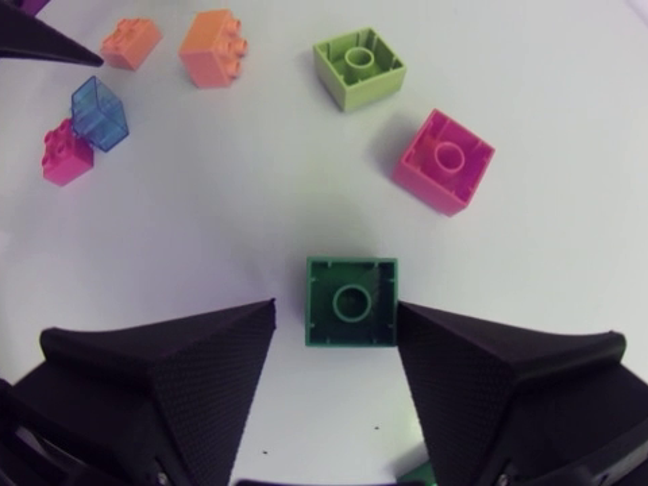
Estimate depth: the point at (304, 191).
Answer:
13 cm
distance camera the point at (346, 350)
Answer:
12 cm
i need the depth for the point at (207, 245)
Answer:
13 cm
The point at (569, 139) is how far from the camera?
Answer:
13 cm
